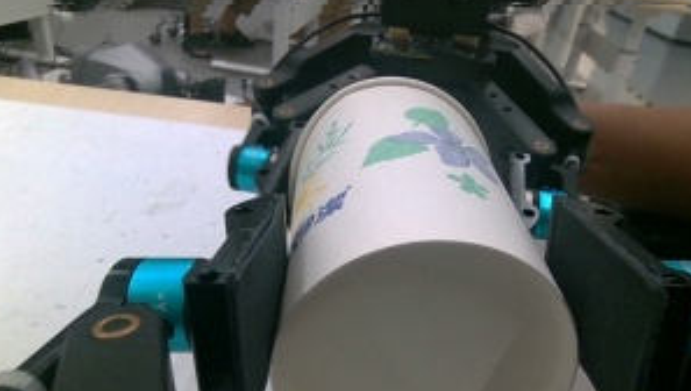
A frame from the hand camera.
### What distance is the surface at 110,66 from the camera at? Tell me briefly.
The estimated depth of the surface at 110,66 from the camera is 1.86m.

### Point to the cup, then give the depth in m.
415,238, 0.08m

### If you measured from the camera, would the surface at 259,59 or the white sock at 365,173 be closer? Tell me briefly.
This image doesn't seem to have a white sock in it.

